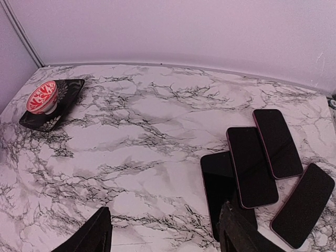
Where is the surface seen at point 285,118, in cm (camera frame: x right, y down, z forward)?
(25.7, -1.4, 32.4)

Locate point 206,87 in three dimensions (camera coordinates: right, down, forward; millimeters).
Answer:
(101, -87, 414)

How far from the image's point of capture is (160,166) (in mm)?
314

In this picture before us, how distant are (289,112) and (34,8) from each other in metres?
0.886

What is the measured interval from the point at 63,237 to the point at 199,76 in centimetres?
46.7

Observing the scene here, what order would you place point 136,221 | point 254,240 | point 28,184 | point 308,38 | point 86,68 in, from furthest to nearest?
point 86,68 > point 28,184 > point 308,38 > point 136,221 > point 254,240

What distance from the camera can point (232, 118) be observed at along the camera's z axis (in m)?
0.349

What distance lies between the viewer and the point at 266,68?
0.404 m

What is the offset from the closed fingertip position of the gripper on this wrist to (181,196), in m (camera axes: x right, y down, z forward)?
(0.027, 0.064, 0.182)

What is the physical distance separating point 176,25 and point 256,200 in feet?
1.368

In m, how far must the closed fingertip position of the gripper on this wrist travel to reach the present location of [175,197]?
0.196

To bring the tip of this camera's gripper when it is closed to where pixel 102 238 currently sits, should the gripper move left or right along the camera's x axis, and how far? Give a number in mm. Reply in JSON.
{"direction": "left", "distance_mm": 32}

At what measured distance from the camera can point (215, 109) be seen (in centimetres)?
37.0

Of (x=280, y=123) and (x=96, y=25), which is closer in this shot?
(x=280, y=123)

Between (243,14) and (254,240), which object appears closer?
(254,240)

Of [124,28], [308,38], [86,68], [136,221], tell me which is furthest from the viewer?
[86,68]

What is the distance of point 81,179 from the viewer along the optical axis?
32.4cm

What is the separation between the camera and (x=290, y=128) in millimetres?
309

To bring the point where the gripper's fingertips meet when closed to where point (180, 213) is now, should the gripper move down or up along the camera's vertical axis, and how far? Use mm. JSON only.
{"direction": "down", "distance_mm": 87}

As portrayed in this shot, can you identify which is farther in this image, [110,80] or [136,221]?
[110,80]

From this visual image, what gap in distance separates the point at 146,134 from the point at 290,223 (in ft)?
1.020

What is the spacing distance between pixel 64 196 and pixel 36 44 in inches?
28.27

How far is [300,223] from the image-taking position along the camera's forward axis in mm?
197

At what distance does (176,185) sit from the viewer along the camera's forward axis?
28.9 centimetres

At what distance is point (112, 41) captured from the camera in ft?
1.688

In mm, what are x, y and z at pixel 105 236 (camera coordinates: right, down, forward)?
(-30, 59, 79)

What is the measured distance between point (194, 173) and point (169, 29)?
0.354 m
